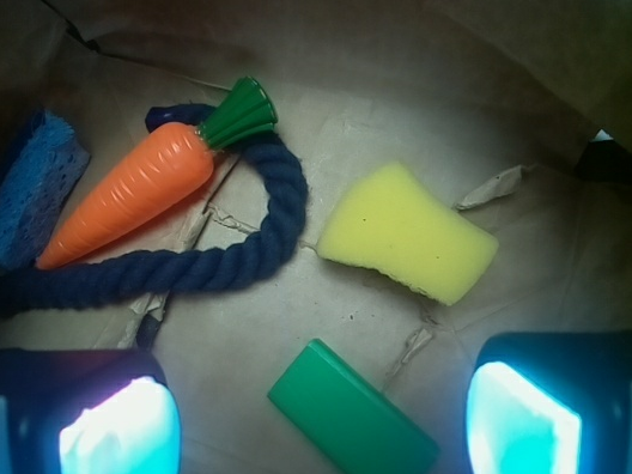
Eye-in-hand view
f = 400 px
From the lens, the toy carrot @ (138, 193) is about 15.6cm away.
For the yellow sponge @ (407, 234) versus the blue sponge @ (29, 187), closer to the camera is the yellow sponge.
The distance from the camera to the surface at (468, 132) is 17.1cm.
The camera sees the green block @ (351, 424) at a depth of 14.5cm.
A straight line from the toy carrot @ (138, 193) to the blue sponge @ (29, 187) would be 5.0cm long.
